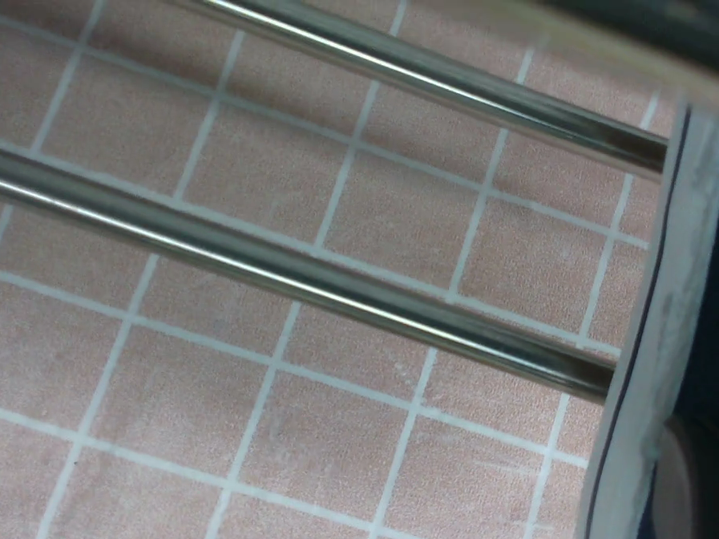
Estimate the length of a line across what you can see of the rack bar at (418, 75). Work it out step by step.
True size ≈ 1.5 cm
Endpoints: (413, 92), (428, 51)
Size in pixels = sqrt((428 - 413)^2 + (92 - 51)^2) = 44 px
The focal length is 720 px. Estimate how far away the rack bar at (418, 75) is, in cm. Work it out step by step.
Distance from the camera = focal length * true size / size in pixels = 720 * 1.5 / 44 = 24.5 cm
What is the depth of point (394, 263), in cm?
24.7
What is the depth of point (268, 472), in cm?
23.2
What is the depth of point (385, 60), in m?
0.25
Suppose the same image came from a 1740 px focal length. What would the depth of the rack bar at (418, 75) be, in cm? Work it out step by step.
Distance from the camera = focal length * true size / size in pixels = 1740 * 1.5 / 44 = 59.3 cm
